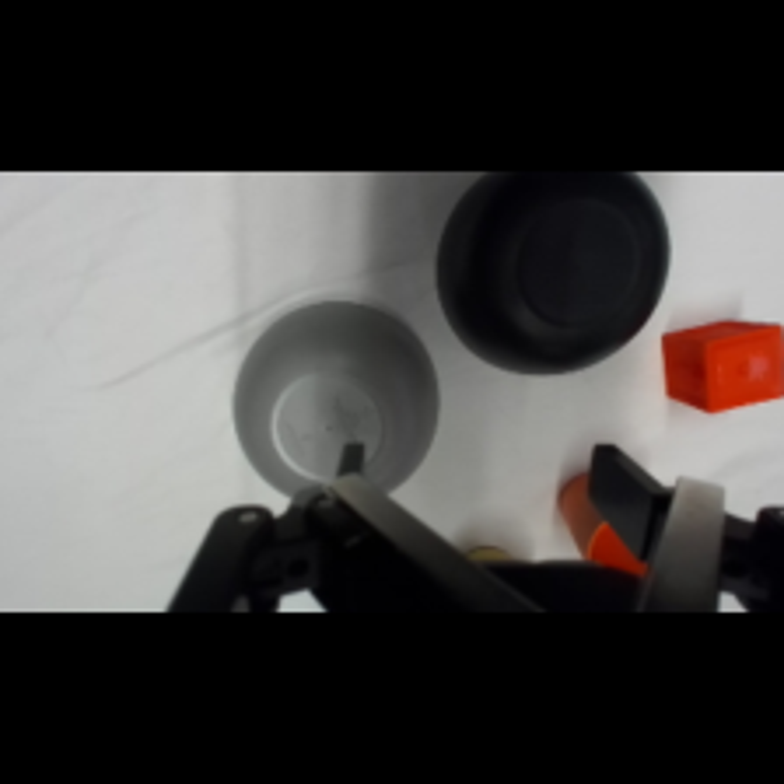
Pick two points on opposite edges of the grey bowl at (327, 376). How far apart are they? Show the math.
Actual size ≈ 15.8 cm
Edges: (236, 397), (439, 397)
Size in pixels = 439 − 236 = 203 px
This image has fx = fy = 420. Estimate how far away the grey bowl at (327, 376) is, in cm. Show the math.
Depth = focal length × actual size / size in pixels = 420 × 15.8 / 203 = 32.7 cm
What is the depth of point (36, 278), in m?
0.342
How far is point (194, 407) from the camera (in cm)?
37.0
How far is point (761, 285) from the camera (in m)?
0.358
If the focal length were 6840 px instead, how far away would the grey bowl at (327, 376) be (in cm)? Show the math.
Depth = focal length × actual size / size in pixels = 6840 × 15.8 / 203 = 532.4 cm
